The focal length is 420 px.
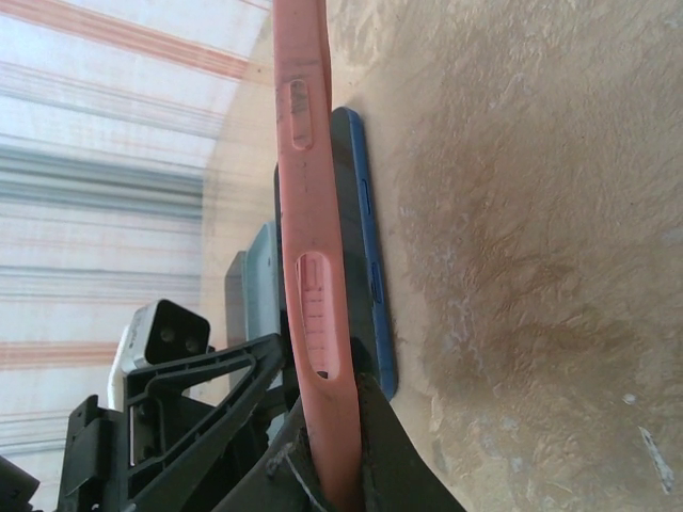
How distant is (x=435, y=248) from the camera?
15.5 cm

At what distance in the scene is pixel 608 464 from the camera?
0.314 ft

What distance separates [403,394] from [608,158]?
0.109 meters

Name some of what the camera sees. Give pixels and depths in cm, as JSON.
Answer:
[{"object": "pink phone case", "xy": [315, 267], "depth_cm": 7.5}]

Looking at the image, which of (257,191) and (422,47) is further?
(257,191)

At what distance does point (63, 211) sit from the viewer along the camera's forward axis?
0.614 metres

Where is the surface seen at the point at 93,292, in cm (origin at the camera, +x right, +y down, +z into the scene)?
(-35.4, 5.7, 60.2)

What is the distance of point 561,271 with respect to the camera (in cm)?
10.9

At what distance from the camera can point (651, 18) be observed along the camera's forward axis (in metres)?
0.095

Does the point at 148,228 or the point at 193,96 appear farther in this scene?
the point at 148,228

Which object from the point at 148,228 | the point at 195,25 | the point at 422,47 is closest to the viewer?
the point at 422,47

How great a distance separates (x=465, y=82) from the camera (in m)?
0.148

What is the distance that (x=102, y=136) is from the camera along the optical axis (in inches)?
22.15

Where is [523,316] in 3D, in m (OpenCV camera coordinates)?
(0.052, 0.018, 0.119)

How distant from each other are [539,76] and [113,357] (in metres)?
0.634

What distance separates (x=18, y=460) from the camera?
511 mm

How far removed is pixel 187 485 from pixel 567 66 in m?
0.193

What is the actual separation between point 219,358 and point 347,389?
144 mm
